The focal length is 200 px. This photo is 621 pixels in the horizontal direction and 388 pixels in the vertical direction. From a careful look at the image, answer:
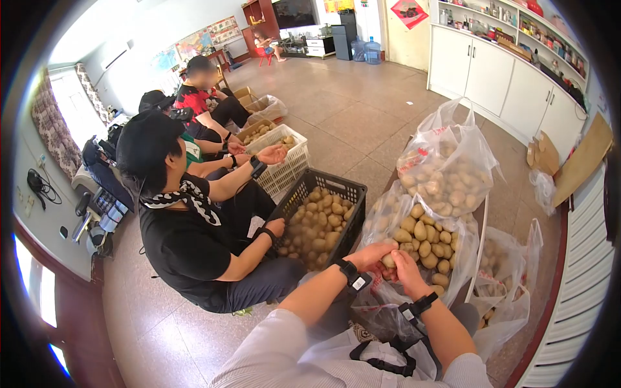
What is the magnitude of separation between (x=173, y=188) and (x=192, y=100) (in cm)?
115.1

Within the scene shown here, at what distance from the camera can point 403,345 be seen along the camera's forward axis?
47.1cm

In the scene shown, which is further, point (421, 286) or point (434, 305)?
point (421, 286)

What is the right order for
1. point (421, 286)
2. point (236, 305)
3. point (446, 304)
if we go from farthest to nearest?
1. point (236, 305)
2. point (446, 304)
3. point (421, 286)

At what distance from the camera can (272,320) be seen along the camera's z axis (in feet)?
1.131

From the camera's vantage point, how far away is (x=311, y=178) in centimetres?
108.2

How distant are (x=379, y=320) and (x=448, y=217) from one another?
0.479m

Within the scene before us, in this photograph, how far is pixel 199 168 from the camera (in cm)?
94.5

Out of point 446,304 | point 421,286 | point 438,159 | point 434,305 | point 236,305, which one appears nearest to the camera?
point 434,305

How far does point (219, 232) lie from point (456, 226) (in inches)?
33.00

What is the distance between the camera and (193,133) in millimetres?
1413

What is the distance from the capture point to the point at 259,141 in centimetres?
138.5

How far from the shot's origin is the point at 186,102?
3.897 feet

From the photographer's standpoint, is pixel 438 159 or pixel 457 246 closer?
pixel 457 246

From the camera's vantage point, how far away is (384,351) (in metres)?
0.359

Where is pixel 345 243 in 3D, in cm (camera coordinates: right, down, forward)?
(13.5, 22.1, 93.5)

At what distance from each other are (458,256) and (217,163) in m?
1.228

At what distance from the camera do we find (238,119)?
163.9 cm

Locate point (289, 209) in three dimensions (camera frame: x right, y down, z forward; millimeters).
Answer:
(-146, 61, 1027)

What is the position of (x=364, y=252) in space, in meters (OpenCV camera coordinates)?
(0.124, 0.146, 0.506)

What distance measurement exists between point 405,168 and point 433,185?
22.4 cm

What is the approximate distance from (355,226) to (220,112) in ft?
4.963

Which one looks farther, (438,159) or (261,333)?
(438,159)
